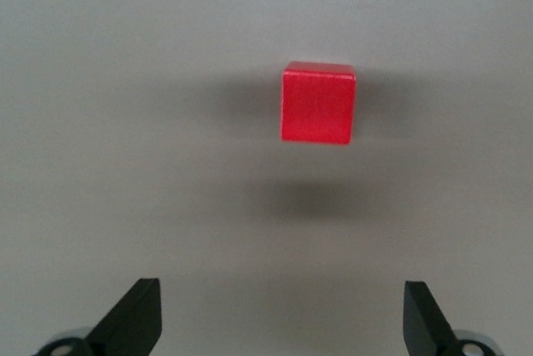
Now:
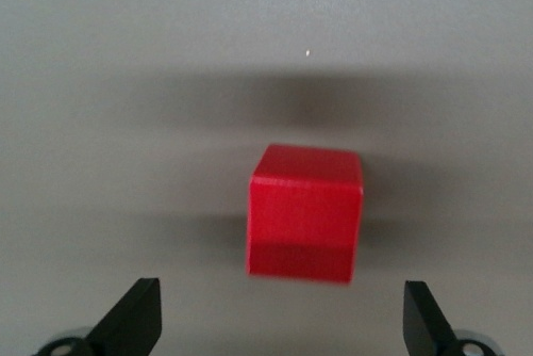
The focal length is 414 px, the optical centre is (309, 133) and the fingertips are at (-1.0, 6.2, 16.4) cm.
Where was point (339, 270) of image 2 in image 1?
[341, 133]
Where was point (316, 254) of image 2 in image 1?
[326, 122]
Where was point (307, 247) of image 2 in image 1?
[320, 117]
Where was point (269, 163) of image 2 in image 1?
[293, 66]
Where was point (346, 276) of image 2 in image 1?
[346, 138]
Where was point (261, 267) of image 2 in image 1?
[289, 131]
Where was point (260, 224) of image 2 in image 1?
[289, 102]
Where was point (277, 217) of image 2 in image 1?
[300, 97]
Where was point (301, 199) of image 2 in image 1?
[315, 84]
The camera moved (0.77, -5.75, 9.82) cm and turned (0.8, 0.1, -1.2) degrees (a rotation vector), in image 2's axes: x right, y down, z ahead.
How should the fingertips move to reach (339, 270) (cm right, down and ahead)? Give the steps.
Match in image 1: (341, 133)
Lens distortion: small
Without the rotation = (341, 133) rotated by (-0.8, -0.1, 1.2) degrees = (340, 139)
Shift in y = 139 - 270 = -131 px
Pixels from centre = 139 - 133 = 6 px
Depth = (focal length × move down - pixels from centre × move ahead) / shift = (414 × (-5.75) - 6 × 9.82) / (-131) = (-2380.5 - 58.92) / (-131) = -2439.42 / (-131) = 18.6 cm
Right of the camera = (x - centre x) × depth / focal length = (339 - 309) × 18.6 / 414 = 1.3 cm
Down from the camera = (y - centre y) × depth / focal length = (270 - 133) × 18.6 / 414 = 6.2 cm
From the fingertips = (right, down, depth) - fingertips = (1.3, 6.2, 18.6) - (-1.0, 6.2, 16.4) = (2.3, 0.0, 2.2) cm
Is that point where the fingertips would close? no
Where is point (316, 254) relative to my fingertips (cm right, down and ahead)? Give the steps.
Match in image 1: (326, 122)
Lens distortion: small
Without the rotation = (326, 122) rotated by (-0.8, -0.1, 1.2) degrees = (325, 128)
Shift in y = 128 - 254 = -126 px
Pixels from centre = 128 - 133 = -5 px
Depth = (focal length × move down - pixels from centre × move ahead) / shift = (414 × (-5.75) - (-5) × 9.82) / (-126) = (-2380.5 - (-49.1)) / (-126) = -2331.4 / (-126) = 18.5 cm
Right of the camera = (x - centre x) × depth / focal length = (316 - 309) × 18.5 / 414 = 0.3 cm
Down from the camera = (y - centre y) × depth / focal length = (254 - 133) × 18.5 / 414 = 5.4 cm
From the fingertips = (right, down, depth) - fingertips = (0.3, 5.4, 18.5) - (-1.0, 6.2, 16.4) = (1.3, -0.8, 2.1) cm
Is that point where the fingertips would close? no
